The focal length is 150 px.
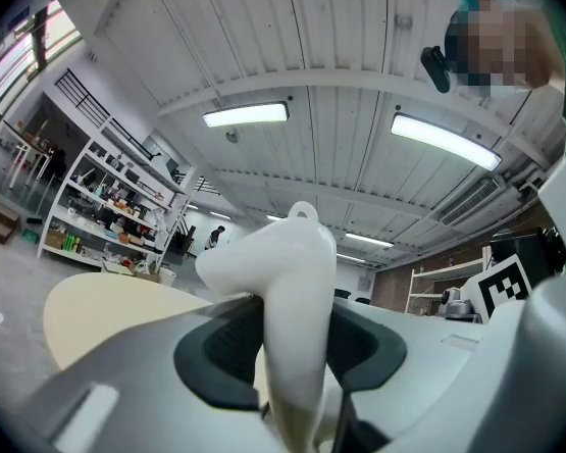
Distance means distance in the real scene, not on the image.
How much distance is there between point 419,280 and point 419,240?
3.594ft

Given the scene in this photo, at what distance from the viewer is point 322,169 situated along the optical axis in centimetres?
237.0

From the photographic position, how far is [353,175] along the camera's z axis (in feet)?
7.329

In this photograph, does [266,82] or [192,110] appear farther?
[192,110]

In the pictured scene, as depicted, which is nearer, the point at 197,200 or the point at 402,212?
the point at 402,212

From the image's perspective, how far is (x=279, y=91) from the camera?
1.349 metres

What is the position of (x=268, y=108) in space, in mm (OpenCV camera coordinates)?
(-142, -1142, 1258)

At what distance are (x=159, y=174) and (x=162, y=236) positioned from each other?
111.3cm

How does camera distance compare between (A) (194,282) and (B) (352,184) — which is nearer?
(B) (352,184)

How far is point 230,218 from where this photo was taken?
5.733m

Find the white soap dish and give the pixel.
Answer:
[289, 269]

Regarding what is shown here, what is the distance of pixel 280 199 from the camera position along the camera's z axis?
3.915 m

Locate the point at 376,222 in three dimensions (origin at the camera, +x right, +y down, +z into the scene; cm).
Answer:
(223.5, -7.5, 331.4)

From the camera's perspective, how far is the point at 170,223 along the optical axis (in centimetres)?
264.1

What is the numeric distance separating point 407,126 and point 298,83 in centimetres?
101.8

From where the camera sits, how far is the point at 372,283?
5.598 metres

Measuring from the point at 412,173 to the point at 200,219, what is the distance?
22.225 feet

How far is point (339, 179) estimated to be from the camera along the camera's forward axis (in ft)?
8.015
